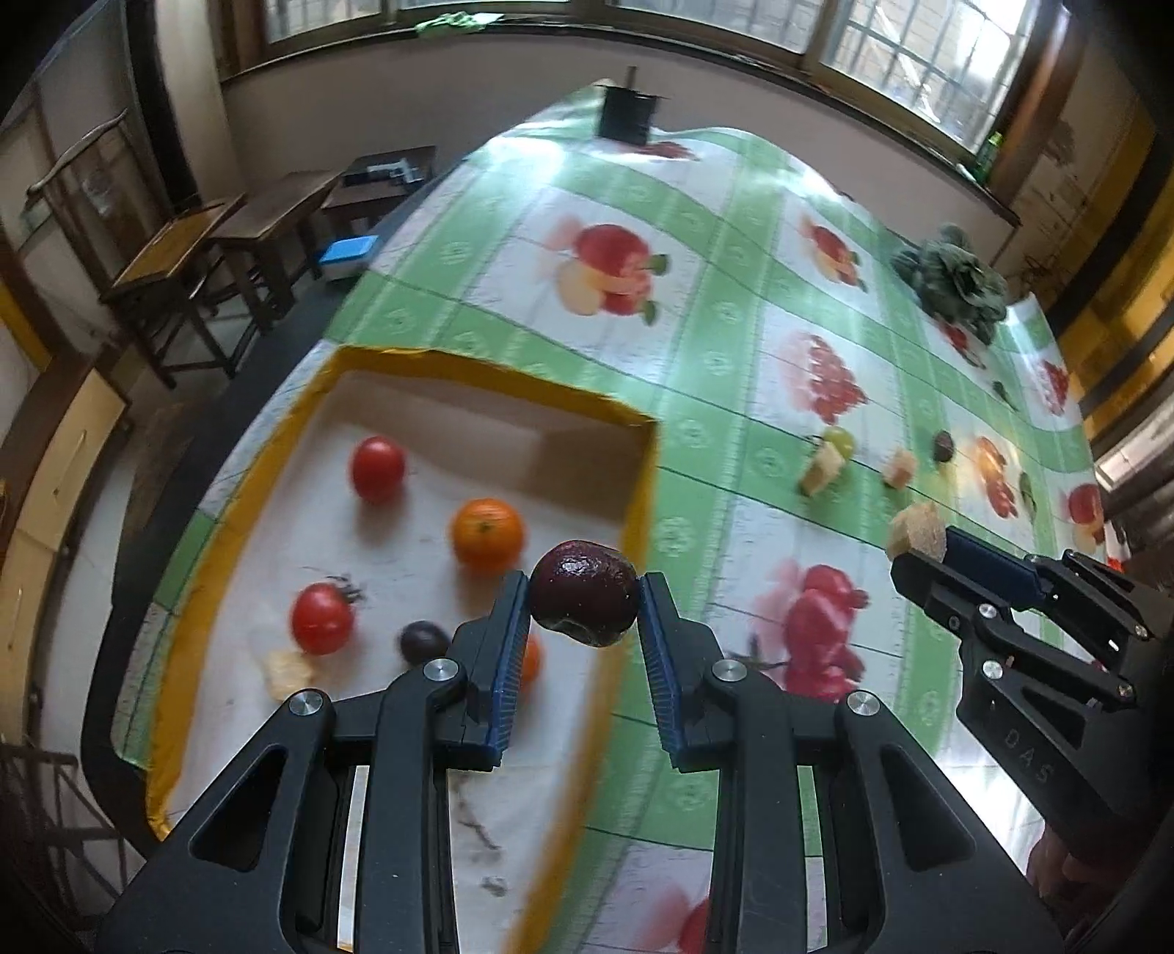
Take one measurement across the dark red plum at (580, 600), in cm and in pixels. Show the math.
Real size ≈ 2.6 cm
Opposite edges: (567, 636), (603, 545)
Size in the image = √((603 − 567)² + (636 − 545)²) = 98 px
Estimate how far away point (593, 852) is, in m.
0.157
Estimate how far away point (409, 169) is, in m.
0.896
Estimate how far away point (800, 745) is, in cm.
6.2
